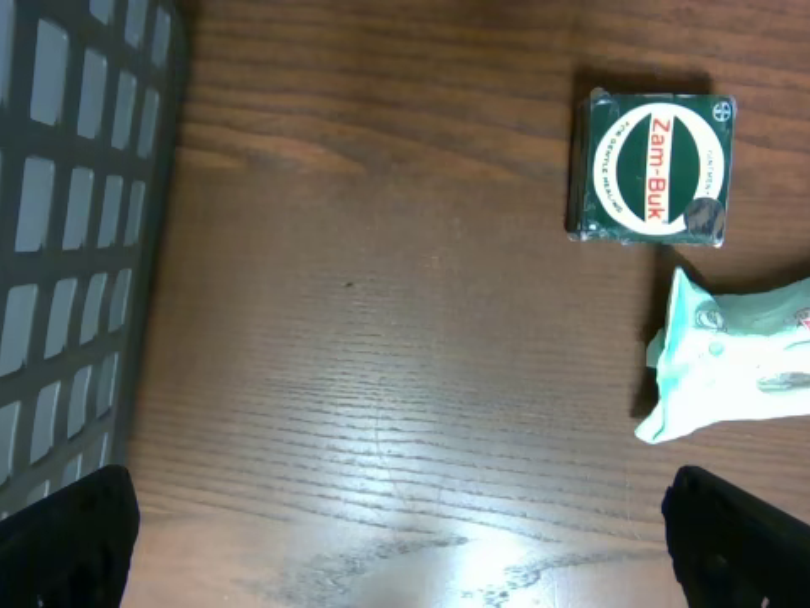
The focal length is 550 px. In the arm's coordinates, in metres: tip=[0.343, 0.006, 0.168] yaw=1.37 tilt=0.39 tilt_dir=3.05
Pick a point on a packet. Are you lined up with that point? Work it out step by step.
Packet: pixel (802, 348)
Spot straight below the gripper: (410, 348)
Error right in the image: about 0.164 m
Error up in the image: about 0.009 m
Image right, in the arm's axes = (cos(yaw), sin(yaw)) = (cos(1.37), sin(1.37)) = (0.199, 0.980)
Image up, in the arm's axes = (-sin(yaw), cos(yaw)) = (-0.980, 0.199)
Move = error right * image right + error up * image up = 0.164 * (0.199, 0.980) + 0.009 * (-0.980, 0.199) = (0.024, 0.163) m
Target = tip + move = (0.343, 0.006) + (0.024, 0.163) = (0.367, 0.169) m
Length of the move = sqrt(0.024^2 + 0.163^2) = 0.165 m
Lined up (within 0.02 m)? 0.165 >= 0.02, so no
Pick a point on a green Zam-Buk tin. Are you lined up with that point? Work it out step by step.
Green Zam-Buk tin: pixel (652, 141)
Spot straight below the gripper: (410, 348)
Error right in the image: about 0.102 m
Error up in the image: about 0.095 m
Image right, in the arm's axes = (cos(yaw), sin(yaw)) = (cos(1.37), sin(1.37)) = (0.199, 0.980)
Image up, in the arm's axes = (-sin(yaw), cos(yaw)) = (-0.980, 0.199)
Move = error right * image right + error up * image up = 0.102 * (0.199, 0.980) + 0.095 * (-0.980, 0.199) = (-0.073, 0.119) m
Target = tip + move = (0.343, 0.006) + (-0.073, 0.119) = (0.270, 0.125) m
Length of the move = sqrt((-0.073)^2 + 0.119^2) = 0.140 m
Lined up (within 0.02 m)? 0.140 >= 0.02, so no
